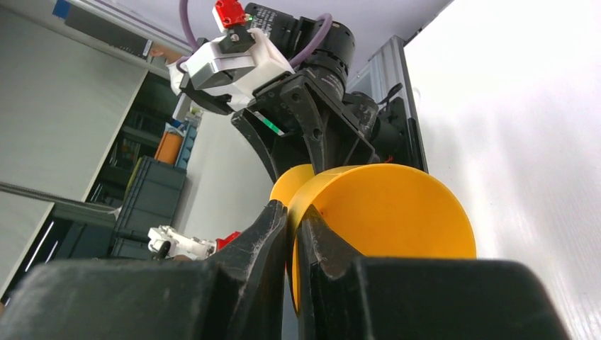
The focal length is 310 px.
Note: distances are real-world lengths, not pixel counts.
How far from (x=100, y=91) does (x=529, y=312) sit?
324.3 centimetres

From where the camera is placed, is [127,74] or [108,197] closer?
[108,197]

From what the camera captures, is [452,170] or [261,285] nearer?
[261,285]

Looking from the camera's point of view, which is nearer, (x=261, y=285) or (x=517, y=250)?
(x=261, y=285)

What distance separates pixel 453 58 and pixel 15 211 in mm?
2807

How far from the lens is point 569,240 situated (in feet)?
1.01

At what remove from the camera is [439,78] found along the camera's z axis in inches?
21.49

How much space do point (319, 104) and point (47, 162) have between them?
2854 mm

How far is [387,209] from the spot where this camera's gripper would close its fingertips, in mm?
51

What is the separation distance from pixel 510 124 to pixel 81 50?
3348mm

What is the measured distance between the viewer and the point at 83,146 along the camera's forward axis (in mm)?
2475

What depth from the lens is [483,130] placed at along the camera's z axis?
1.421 ft

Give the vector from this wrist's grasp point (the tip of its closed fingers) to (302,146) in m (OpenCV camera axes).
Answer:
(0.006, -0.040, 0.147)

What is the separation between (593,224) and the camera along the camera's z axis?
0.30 meters

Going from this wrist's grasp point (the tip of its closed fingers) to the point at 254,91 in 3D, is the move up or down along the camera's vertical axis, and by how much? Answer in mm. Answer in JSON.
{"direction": "up", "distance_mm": 84}

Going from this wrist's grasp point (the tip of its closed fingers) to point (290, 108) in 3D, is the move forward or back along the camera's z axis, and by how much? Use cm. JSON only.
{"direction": "forward", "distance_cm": 9.2}

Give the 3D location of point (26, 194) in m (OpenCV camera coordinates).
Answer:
(-1.973, 0.189, 2.194)

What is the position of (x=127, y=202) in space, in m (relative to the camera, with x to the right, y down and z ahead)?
(-1.165, 0.231, 2.079)

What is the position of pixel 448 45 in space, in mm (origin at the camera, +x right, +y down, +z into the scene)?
(274, -224, 553)

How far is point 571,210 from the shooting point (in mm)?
314

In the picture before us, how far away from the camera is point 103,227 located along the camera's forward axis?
95.59 inches

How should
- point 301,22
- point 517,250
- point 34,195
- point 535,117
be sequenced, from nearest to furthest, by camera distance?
point 301,22, point 517,250, point 535,117, point 34,195

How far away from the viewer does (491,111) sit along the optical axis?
1.420ft

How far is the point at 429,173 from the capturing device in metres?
0.49

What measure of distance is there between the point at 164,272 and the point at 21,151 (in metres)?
3.06

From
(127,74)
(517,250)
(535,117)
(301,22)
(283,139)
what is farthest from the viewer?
(127,74)

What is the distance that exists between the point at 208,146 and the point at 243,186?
471mm
